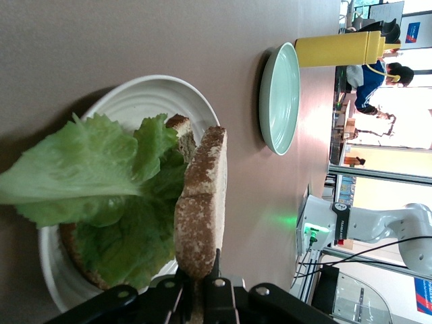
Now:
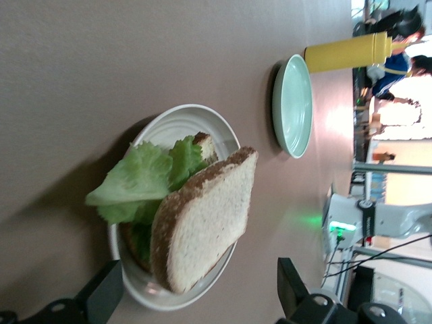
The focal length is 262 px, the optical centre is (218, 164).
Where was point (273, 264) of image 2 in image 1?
[249, 265]
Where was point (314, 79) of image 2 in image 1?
[302, 74]
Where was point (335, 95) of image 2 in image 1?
[318, 94]
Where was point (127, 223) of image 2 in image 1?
[70, 224]
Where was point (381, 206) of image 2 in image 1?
[355, 210]
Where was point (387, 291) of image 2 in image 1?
[349, 290]
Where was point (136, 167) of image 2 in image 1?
[76, 147]
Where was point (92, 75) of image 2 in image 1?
[25, 13]
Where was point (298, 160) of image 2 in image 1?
[280, 157]
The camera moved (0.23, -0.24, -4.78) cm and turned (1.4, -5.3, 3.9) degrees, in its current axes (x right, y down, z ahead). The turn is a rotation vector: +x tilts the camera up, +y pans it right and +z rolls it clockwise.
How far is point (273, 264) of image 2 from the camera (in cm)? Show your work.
Same point in image 1: (249, 265)
Lens distortion: small
With the camera's turn undone = (249, 265) rotated by (-1.4, 5.3, -3.9) degrees = (282, 271)
Shift in x = 282 − 273 = 9 px, too small to triangulate
Depth ≈ 52.1 cm
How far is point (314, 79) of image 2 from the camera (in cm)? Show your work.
Same point in image 1: (302, 74)
Lens distortion: small
With the camera's turn undone = (302, 74) rotated by (-1.4, 5.3, -3.9) degrees = (322, 72)
Shift in x = 322 − 314 = 8 px, too small to triangulate
Depth ≈ 71.7 cm
